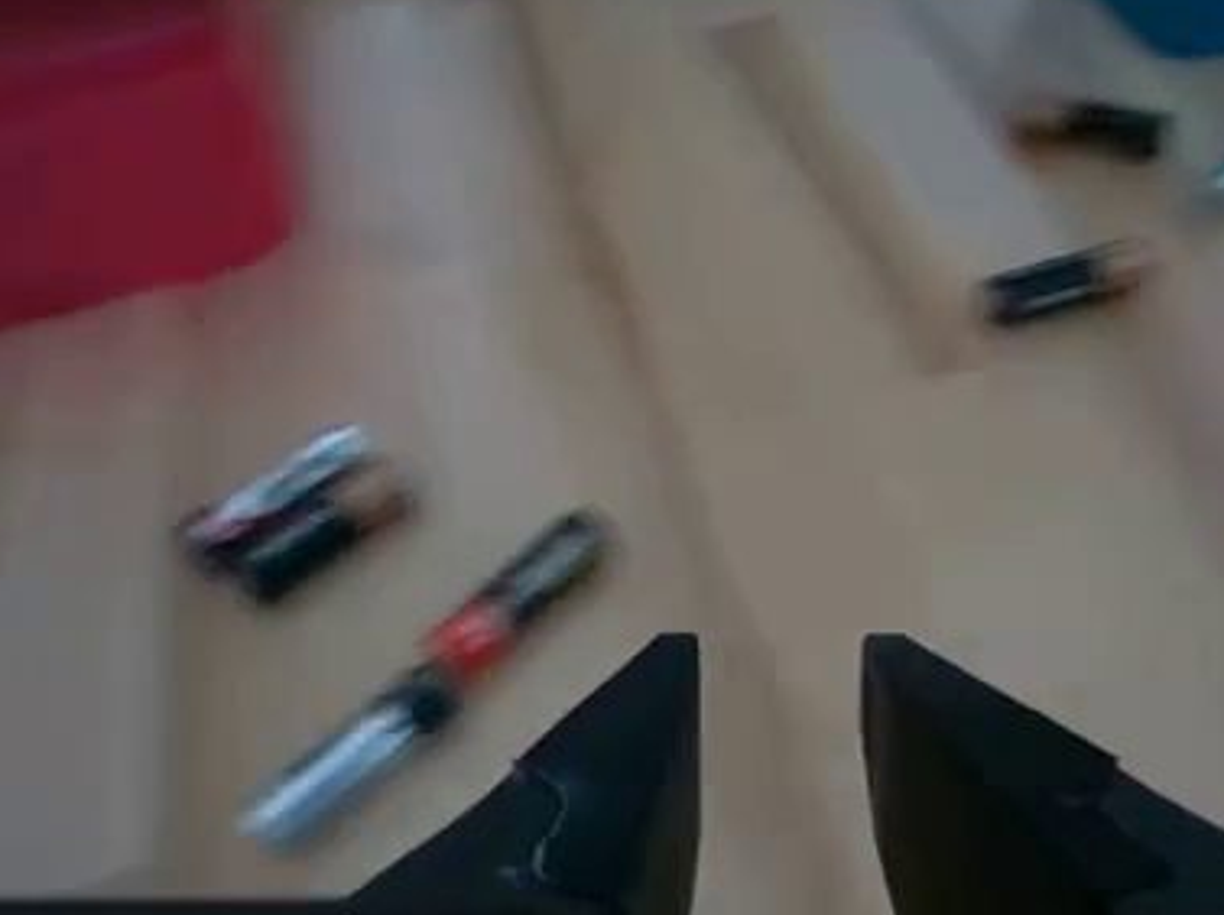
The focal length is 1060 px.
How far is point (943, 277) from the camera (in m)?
0.32
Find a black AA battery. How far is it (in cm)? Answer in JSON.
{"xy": [1102, 274], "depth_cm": 29.6}
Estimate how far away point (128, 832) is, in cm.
23.0
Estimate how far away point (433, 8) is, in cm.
44.2
